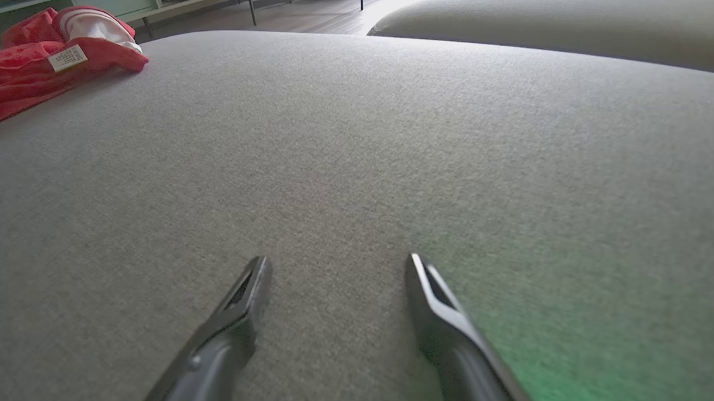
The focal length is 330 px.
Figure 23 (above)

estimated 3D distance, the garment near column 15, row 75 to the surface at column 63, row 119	8.9 cm
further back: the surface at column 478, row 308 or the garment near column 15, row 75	the garment near column 15, row 75
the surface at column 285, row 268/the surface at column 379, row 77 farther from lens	the surface at column 379, row 77
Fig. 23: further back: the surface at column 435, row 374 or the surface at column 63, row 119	the surface at column 63, row 119
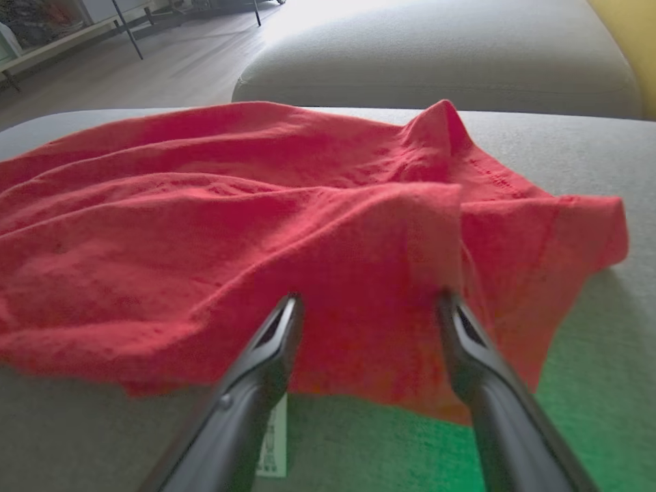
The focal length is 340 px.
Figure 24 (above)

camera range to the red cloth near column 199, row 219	14.4 cm
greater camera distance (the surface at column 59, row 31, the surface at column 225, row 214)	the surface at column 59, row 31
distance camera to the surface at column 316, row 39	53.2 cm
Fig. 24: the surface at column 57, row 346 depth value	12.4 cm
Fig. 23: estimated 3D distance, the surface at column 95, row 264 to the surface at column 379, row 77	18.1 cm
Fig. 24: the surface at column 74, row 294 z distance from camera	13.5 cm
